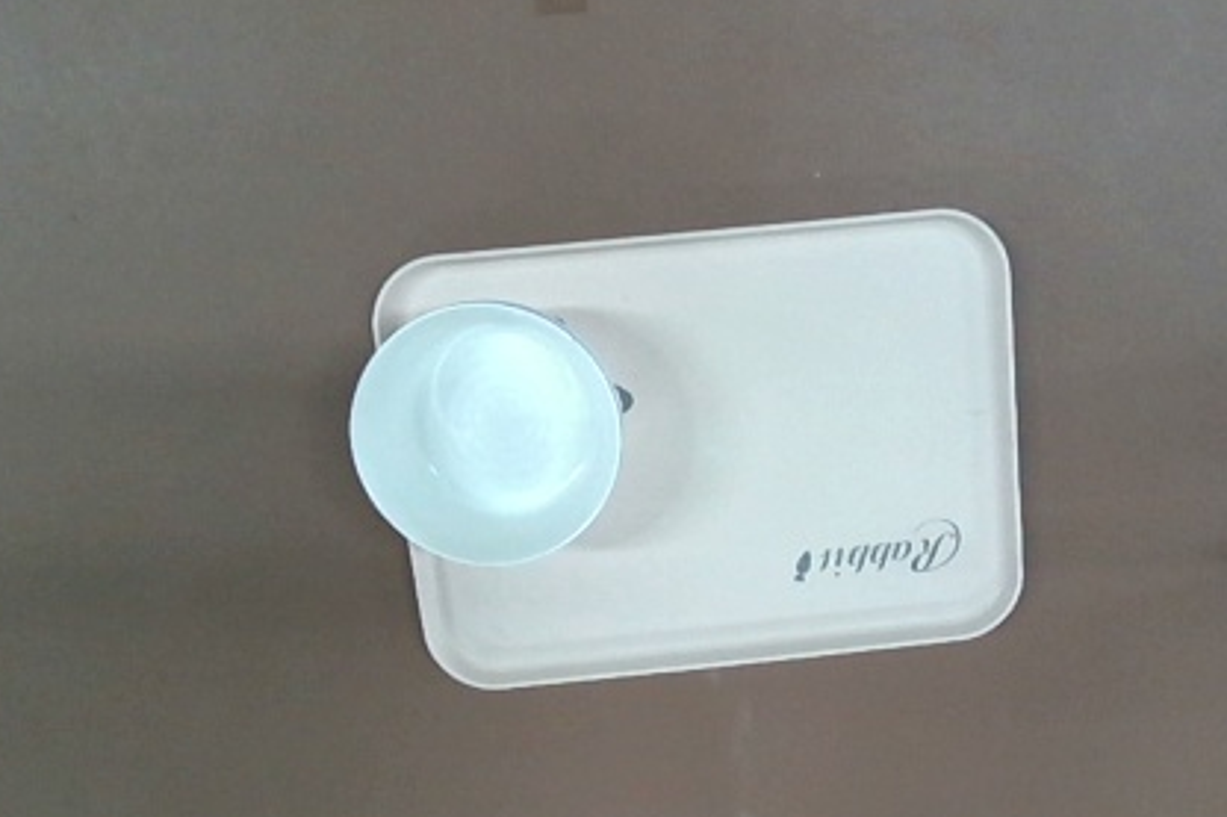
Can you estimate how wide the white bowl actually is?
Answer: Approx. 4.7 inches.
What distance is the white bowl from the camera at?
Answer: Approx. 21.5 inches.
